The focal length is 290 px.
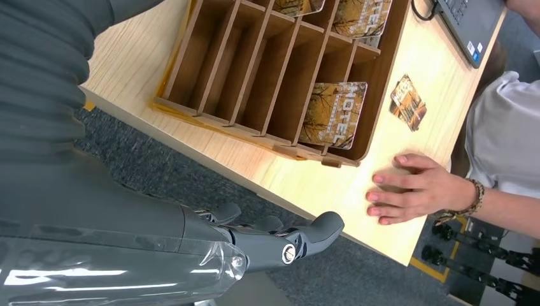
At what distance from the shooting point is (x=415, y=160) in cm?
31.1

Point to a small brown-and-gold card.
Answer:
[407, 101]

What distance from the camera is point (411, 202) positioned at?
298 mm

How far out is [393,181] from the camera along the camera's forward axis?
0.306m

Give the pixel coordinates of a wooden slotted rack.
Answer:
[255, 70]
